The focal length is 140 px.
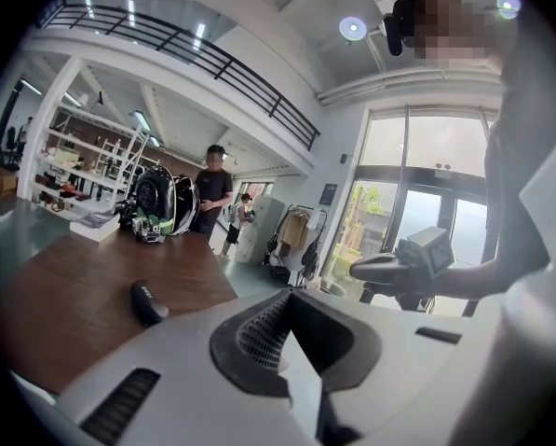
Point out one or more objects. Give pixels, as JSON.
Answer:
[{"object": "case", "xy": [146, 301]}]

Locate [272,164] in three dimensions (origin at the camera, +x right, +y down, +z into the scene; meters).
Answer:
(-0.183, -1.769, 4.078)

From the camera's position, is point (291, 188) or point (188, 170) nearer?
point (291, 188)

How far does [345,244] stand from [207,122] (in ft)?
13.498

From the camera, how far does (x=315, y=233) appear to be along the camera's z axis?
8.531 feet

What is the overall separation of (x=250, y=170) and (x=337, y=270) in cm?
454.6

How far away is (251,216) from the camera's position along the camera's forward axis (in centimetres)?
375.4

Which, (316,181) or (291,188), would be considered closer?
(316,181)

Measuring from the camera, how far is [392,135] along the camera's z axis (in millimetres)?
2170

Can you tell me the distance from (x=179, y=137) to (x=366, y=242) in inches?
241.08

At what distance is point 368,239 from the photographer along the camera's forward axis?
7.545ft

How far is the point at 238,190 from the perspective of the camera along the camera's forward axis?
19.394ft

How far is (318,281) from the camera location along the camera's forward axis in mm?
2376

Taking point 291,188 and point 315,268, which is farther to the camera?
point 291,188

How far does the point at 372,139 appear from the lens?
8.285ft

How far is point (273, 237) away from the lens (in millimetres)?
3141

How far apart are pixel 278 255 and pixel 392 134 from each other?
11.854ft

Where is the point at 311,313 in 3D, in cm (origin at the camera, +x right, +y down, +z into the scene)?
(2.1, 5.9, 8.1)
